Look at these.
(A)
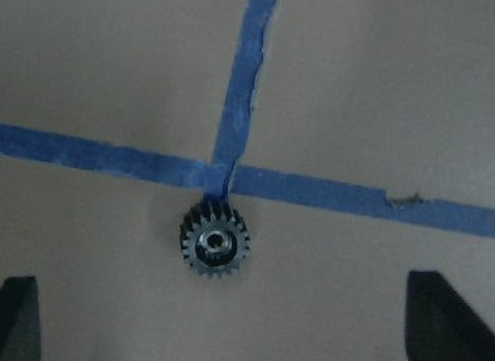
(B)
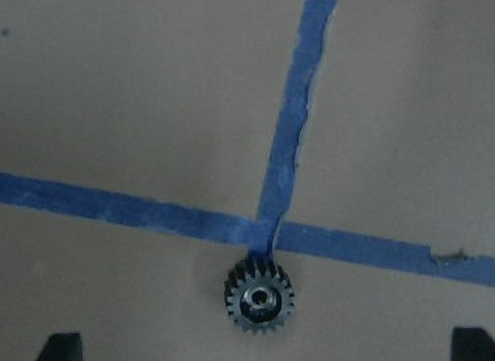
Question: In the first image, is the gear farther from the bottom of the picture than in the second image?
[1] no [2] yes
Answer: 2

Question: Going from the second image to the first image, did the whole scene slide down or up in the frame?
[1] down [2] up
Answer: 2

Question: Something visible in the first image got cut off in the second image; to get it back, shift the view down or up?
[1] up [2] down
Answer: 2

